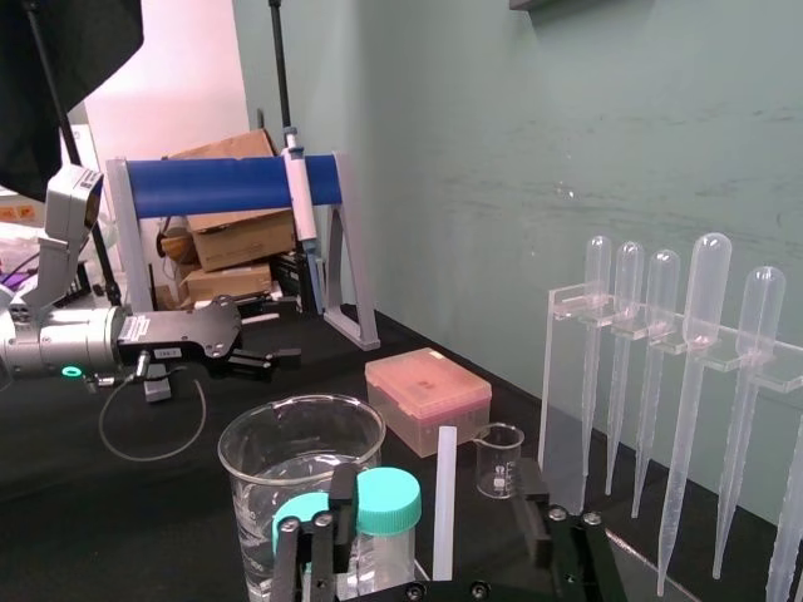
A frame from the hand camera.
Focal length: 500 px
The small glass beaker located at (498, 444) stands 5 cm high.
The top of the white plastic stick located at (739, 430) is 17 cm above the table.
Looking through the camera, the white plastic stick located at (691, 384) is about 23 cm away.
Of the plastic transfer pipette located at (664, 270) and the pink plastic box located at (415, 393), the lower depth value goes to the plastic transfer pipette.
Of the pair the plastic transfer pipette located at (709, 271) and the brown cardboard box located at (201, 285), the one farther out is the brown cardboard box.
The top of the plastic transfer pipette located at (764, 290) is 22 cm above the table.
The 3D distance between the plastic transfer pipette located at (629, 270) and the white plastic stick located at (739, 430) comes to 9 cm.
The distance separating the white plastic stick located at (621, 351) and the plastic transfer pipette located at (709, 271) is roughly 8 cm.
